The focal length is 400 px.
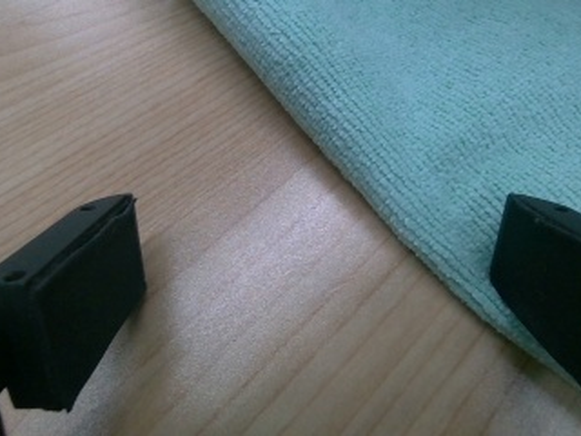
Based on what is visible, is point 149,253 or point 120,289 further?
point 149,253

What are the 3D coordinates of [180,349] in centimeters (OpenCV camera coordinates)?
(-2.6, 3.1, 9.2)

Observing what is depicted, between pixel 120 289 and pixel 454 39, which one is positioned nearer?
pixel 120 289

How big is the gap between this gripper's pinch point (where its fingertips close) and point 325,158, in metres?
0.013

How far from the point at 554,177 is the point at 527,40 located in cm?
5.5

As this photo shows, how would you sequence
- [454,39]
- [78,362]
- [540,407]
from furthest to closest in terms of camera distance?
[454,39] → [540,407] → [78,362]

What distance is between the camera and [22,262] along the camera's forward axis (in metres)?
0.061

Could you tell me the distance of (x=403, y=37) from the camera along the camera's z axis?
12.4 centimetres

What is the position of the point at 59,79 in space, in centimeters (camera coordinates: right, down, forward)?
(-7.3, -4.4, 12.3)

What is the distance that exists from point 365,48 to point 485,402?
98 mm

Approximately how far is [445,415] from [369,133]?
69 millimetres

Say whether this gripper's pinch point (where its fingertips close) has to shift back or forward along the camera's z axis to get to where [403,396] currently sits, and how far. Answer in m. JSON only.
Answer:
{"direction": "back", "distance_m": 0.018}

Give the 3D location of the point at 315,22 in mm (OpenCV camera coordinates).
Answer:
(7, -55, 111)

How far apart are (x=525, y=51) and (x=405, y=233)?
3.14 inches

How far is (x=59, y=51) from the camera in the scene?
128 millimetres

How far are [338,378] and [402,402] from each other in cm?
1.5

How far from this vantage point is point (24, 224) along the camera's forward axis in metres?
0.104

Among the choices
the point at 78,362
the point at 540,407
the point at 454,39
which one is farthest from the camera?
the point at 454,39

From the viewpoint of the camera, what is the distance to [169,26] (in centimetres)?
13.4

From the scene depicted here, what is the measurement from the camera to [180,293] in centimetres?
9.8

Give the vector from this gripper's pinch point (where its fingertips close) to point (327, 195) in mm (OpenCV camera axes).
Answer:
(5, -2, 2)

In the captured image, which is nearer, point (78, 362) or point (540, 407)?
point (78, 362)

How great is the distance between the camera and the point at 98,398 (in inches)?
3.46

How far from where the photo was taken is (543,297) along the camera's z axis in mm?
76

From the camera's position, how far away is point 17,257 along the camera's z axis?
0.063m

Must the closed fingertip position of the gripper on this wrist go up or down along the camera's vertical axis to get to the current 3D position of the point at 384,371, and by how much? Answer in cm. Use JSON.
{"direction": "down", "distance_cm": 4.0}
